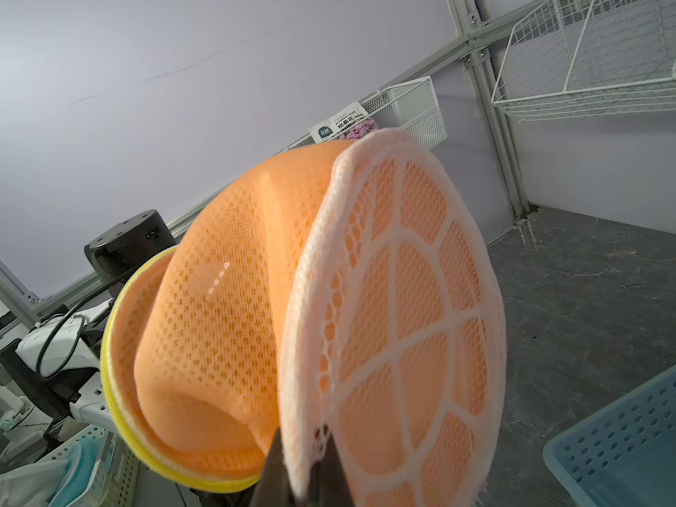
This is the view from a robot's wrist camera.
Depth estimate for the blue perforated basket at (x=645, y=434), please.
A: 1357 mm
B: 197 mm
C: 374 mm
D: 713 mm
C: 374 mm

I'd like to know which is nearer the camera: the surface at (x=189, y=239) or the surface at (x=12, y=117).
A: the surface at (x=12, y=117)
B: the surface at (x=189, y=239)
B: the surface at (x=189, y=239)

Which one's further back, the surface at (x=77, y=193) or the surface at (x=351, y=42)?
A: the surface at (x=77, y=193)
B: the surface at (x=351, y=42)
B: the surface at (x=351, y=42)

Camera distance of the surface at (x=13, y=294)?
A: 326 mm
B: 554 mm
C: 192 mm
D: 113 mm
B: 554 mm

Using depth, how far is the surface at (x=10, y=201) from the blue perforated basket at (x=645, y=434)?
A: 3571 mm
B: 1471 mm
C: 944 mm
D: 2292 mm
C: 944 mm

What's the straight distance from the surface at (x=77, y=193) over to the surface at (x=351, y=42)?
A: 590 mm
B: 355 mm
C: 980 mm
A: 590 mm

